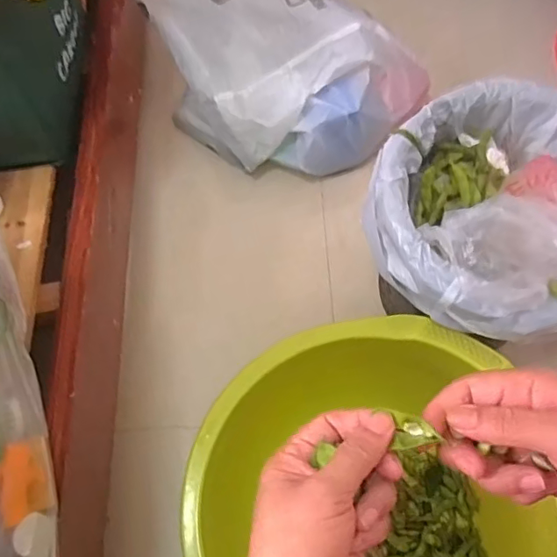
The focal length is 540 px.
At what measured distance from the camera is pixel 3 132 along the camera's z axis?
25.60 inches

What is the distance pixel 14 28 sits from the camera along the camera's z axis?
624 mm

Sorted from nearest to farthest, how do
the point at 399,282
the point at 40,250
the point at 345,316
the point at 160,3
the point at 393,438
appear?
the point at 393,438 < the point at 399,282 < the point at 40,250 < the point at 345,316 < the point at 160,3

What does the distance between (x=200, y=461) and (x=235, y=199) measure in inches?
19.48

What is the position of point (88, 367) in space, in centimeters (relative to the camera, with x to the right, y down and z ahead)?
(-21.7, 10.4, 61.6)

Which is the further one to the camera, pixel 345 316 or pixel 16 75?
pixel 345 316

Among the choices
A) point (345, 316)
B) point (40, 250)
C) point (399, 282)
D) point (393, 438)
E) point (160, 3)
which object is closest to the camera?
point (393, 438)

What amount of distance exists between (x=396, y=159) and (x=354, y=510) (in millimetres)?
431

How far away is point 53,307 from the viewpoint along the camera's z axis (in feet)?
2.124

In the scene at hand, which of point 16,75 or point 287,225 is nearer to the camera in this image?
point 16,75

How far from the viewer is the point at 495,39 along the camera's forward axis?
129.8 cm

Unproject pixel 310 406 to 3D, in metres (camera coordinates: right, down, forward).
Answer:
(0.042, 0.170, 0.698)

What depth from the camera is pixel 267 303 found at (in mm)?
847

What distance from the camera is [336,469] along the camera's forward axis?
267mm

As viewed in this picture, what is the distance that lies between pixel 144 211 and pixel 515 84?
0.584 metres

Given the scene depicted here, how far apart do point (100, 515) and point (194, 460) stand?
145 mm

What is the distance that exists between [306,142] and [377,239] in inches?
12.07

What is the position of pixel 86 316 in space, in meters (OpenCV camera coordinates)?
(-0.220, 0.046, 0.625)

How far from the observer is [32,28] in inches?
25.32

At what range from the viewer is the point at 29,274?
0.636 metres

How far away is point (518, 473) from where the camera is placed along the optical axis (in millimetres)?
284

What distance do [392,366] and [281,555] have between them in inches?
18.16

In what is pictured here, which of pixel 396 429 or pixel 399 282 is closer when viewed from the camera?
pixel 396 429
